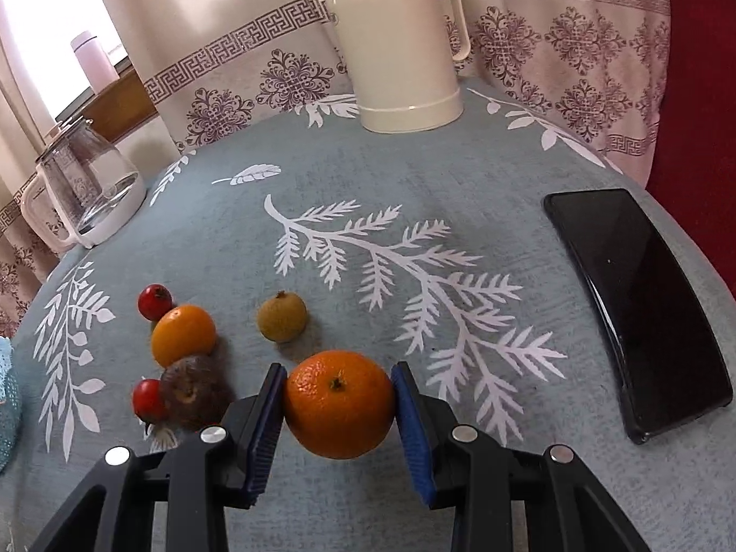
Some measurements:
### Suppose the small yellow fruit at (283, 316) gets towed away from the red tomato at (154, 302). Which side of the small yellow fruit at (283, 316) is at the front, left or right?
Right.

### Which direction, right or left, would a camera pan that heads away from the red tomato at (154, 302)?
Right.

